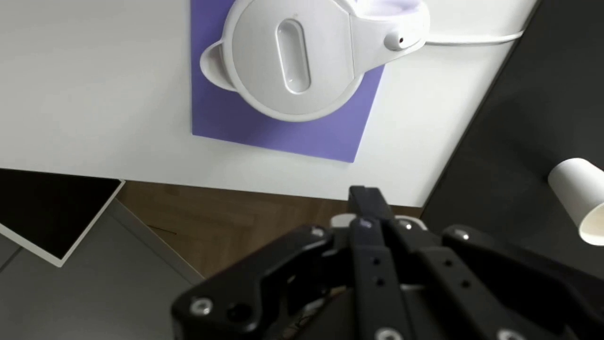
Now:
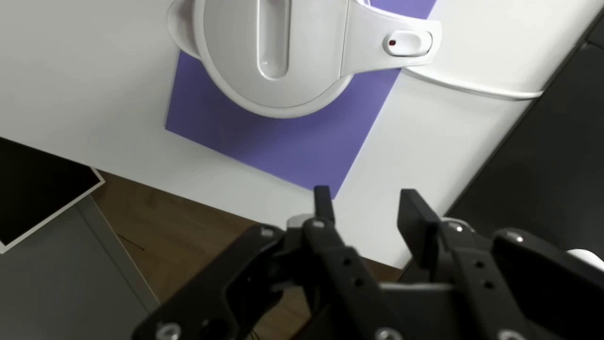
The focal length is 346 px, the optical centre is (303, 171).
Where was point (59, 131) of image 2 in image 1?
[97, 157]
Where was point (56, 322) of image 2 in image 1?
[122, 313]
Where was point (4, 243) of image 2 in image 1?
[60, 258]
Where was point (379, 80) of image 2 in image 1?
hidden
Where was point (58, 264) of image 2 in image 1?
[107, 265]
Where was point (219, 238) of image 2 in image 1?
[243, 209]
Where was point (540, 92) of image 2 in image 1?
[520, 33]
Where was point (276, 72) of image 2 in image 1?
[300, 85]
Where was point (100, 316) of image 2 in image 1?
[156, 300]
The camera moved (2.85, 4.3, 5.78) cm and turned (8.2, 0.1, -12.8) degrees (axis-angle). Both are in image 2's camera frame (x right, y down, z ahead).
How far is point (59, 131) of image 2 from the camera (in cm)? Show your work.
In image 1: (97, 157)
Lens distortion: small
With the camera's turn undone = (97, 157) rotated by (-8.2, -0.1, 12.8) degrees = (100, 161)
Shift in x = 100 - 59 = 41 px
Pixels from centre = 100 - 303 = -203 px
Depth = (focal length × move right - pixels from centre × move ahead) / shift = (346 × 2.85 - (-203) × 5.78) / 41 = (986.1 - (-1173.34)) / 41 = 2159.44 / 41 = 52.7 cm
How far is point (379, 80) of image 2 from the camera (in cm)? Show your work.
In image 1: hidden, so can't triangulate
Depth ≈ 41.5 cm
